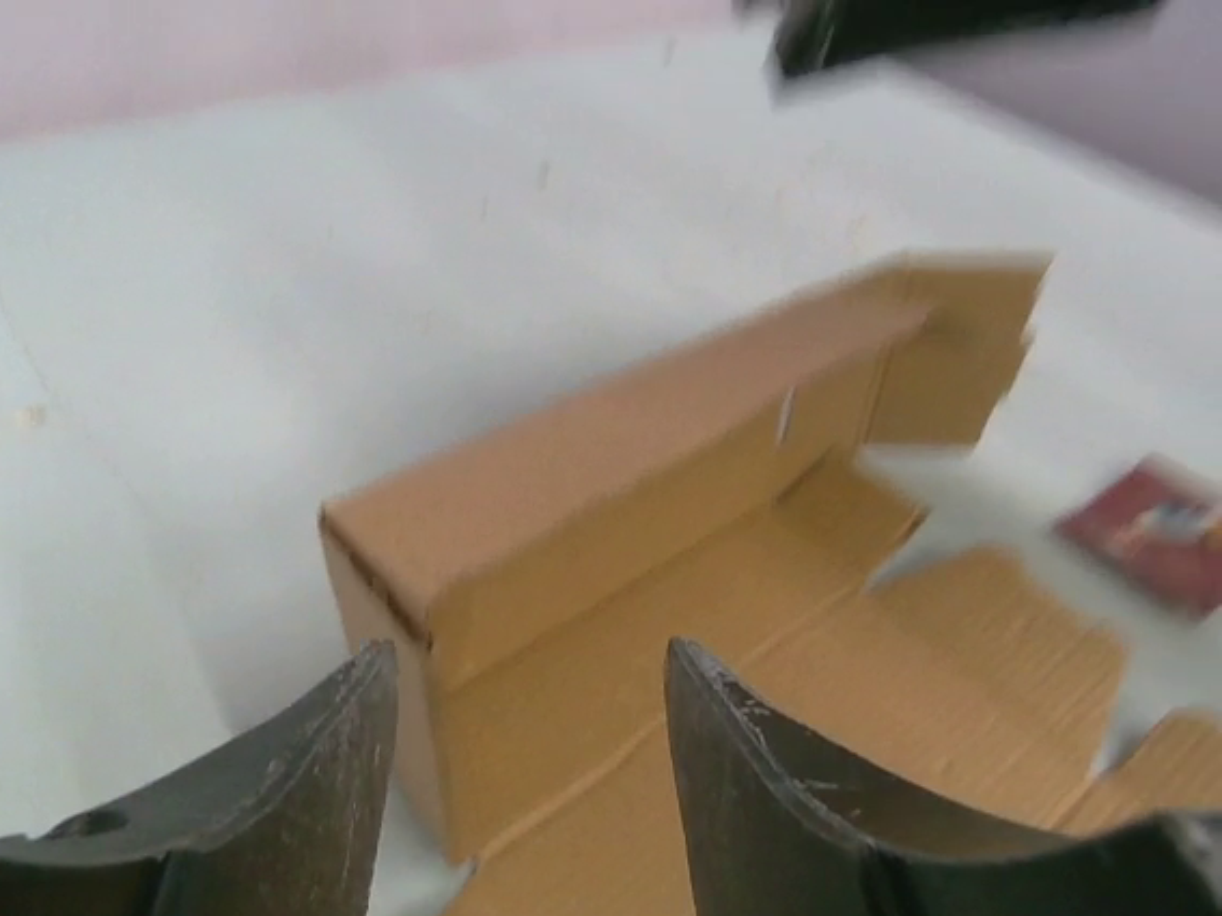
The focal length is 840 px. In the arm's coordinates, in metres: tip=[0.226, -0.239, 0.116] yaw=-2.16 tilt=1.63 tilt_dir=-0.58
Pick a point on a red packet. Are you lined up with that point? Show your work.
Red packet: pixel (1151, 526)
Going straight down, the gripper lands at: (508, 860)
Offset right in the picture ≈ 0.252 m
Offset up in the picture ≈ 0.136 m
Picture right, in the arm's axes = (cos(yaw), sin(yaw)) = (cos(-2.16), sin(-2.16)) = (-0.556, -0.831)
Picture up, in the arm's axes = (-sin(yaw), cos(yaw)) = (0.831, -0.556)
Move = offset right · picture right + offset up · picture up = 0.252 · (-0.556, -0.831) + 0.136 · (0.831, -0.556) = (-0.027, -0.285) m
Target = tip + move = (0.226, -0.239) + (-0.027, -0.285) = (0.199, -0.524) m
Distance to move = √((-0.027)² + (-0.285)²) = 0.286 m
Lined up (within 0.02 m)? 0.286 ≥ 0.02, so no
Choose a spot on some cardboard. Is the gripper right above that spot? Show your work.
Cardboard: pixel (923, 669)
Going straight down, the gripper lands at: (508, 860)
Offset right in the picture ≈ 0.136 m
Offset up in the picture ≈ 0.066 m
Picture right, in the arm's axes = (cos(yaw), sin(yaw)) = (cos(-2.16), sin(-2.16)) = (-0.556, -0.831)
Picture up, in the arm's axes = (-sin(yaw), cos(yaw)) = (0.831, -0.556)
Move = offset right · picture right + offset up · picture up = 0.136 · (-0.556, -0.831) + 0.066 · (0.831, -0.556) = (-0.021, -0.150) m
Target = tip + move = (0.226, -0.239) + (-0.021, -0.150) = (0.205, -0.389) m
Distance to move = √((-0.021)² + (-0.150)²) = 0.151 m
Lined up (within 0.02 m)? 0.151 ≥ 0.02, so no
